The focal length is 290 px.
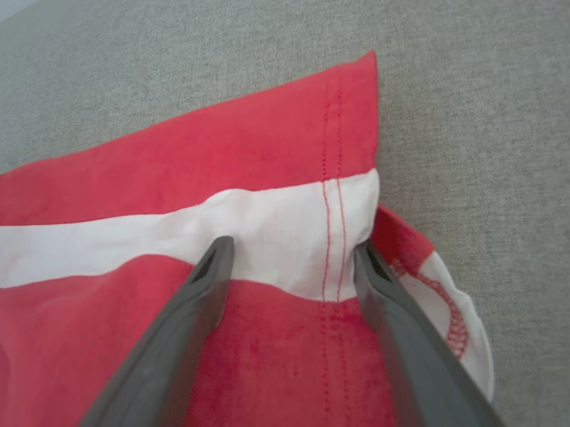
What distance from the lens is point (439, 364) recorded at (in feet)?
0.189

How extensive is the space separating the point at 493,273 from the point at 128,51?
240 mm

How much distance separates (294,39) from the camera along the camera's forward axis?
0.495 ft

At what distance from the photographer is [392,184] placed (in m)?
0.117

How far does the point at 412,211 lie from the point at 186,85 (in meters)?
0.139

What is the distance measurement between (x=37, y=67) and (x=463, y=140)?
31.0 cm

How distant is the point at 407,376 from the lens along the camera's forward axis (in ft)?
0.194

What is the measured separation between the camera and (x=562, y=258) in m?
0.091

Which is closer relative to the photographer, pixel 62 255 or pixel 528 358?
pixel 528 358

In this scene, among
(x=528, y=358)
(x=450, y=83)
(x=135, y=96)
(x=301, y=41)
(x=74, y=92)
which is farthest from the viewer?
(x=74, y=92)

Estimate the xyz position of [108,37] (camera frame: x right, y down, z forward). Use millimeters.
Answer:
(-122, -123, 214)

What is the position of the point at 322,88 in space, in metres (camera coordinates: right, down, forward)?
(0.015, -0.051, 0.121)

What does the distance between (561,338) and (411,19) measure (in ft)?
0.460

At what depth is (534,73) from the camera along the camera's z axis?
106 mm

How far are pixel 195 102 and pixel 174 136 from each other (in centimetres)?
2.6

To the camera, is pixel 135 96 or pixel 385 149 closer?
pixel 385 149

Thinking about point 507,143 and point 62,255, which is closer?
point 507,143

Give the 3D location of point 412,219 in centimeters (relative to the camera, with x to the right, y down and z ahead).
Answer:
(5.0, 0.2, 11.1)

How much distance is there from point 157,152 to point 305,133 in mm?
81

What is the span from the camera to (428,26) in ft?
0.415

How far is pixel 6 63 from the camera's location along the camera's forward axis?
269 mm

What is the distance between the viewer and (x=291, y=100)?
0.413ft

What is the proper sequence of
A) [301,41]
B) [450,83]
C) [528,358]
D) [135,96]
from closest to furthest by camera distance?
[528,358] < [450,83] < [301,41] < [135,96]
